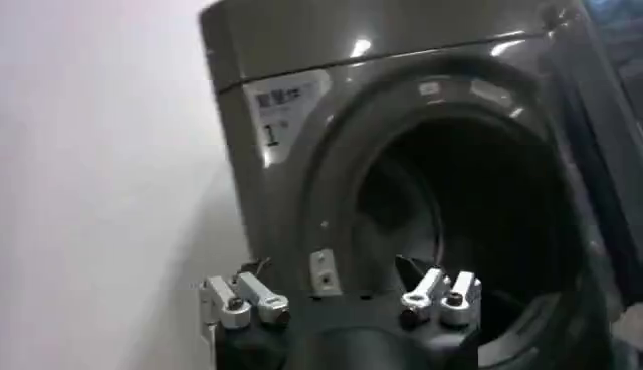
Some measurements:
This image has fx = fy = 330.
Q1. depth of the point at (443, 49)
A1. about 537mm

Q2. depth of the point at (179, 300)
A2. about 1116mm

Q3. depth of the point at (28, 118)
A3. about 1094mm

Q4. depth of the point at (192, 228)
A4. about 1148mm

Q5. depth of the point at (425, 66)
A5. about 527mm

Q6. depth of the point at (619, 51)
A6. about 620mm

